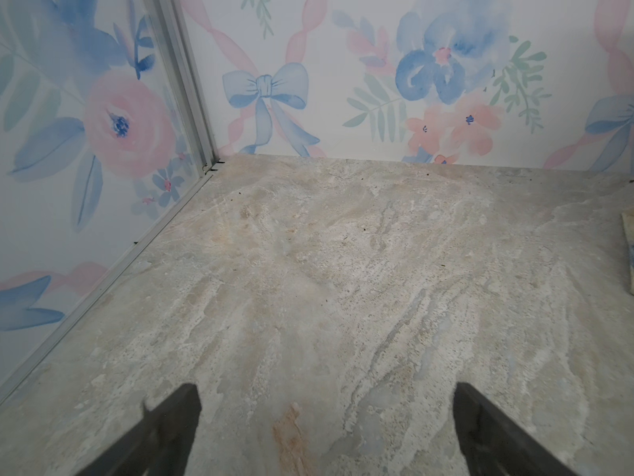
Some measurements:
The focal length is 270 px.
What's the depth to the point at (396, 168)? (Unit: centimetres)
approx. 42 cm
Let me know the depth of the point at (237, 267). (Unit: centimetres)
approx. 28 cm
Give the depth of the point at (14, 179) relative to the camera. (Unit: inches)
approx. 10 in
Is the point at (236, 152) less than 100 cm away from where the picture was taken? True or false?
true
